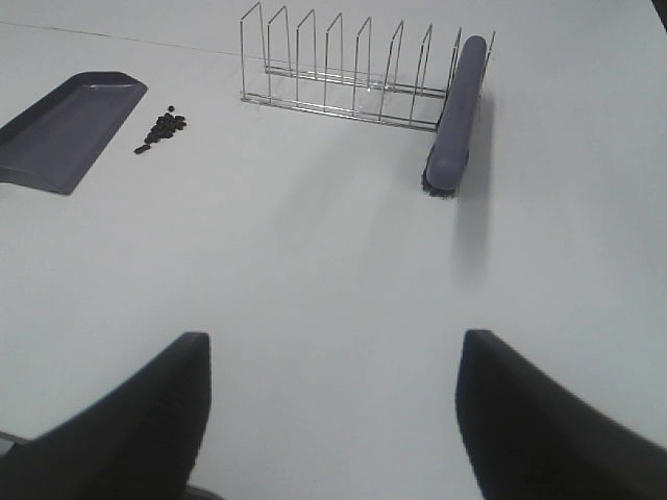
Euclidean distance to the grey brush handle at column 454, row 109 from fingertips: 42 cm
